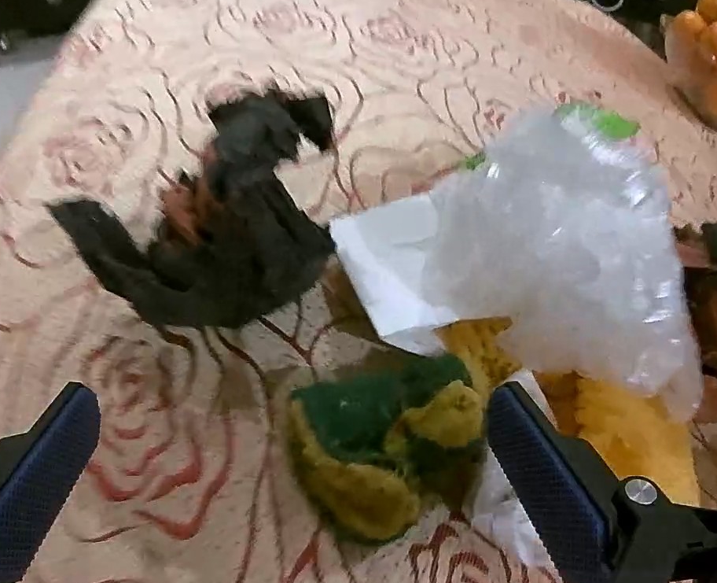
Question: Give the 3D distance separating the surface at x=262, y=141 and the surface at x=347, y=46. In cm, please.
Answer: Measured point to point, the surface at x=262, y=141 and the surface at x=347, y=46 are 24.1 centimetres apart.

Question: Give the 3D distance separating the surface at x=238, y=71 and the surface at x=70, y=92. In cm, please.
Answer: Measured point to point, the surface at x=238, y=71 and the surface at x=70, y=92 are 11.4 centimetres apart.

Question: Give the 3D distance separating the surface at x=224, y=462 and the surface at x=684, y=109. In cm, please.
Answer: Measured point to point, the surface at x=224, y=462 and the surface at x=684, y=109 are 50.9 centimetres apart.

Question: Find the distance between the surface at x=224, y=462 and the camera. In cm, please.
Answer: In camera coordinates, the surface at x=224, y=462 has a depth of 14.1 centimetres.

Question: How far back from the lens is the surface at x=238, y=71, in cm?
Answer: The surface at x=238, y=71 sits 28.8 centimetres from the camera.

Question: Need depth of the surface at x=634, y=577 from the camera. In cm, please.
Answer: The estimated depth of the surface at x=634, y=577 from the camera is 5.3 centimetres.

